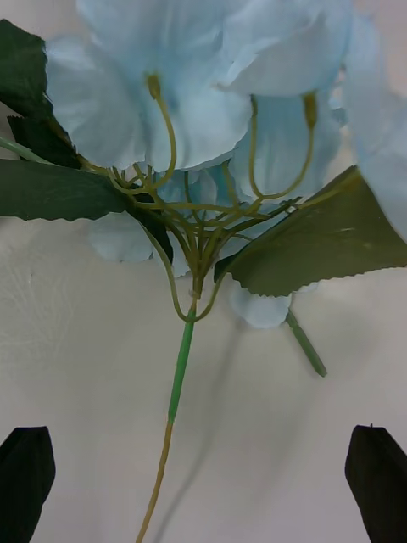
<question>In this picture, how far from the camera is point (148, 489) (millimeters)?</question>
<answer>approx. 177 millimetres</answer>
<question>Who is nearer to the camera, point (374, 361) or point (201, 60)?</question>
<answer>point (201, 60)</answer>
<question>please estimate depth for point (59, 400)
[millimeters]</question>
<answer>approx. 177 millimetres</answer>
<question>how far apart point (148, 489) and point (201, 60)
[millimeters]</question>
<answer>approx. 197 millimetres</answer>
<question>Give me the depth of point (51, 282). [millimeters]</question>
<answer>approx. 182 millimetres</answer>
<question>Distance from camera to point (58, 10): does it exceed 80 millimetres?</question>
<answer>yes</answer>
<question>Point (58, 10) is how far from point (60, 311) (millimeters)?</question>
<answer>approx. 180 millimetres</answer>
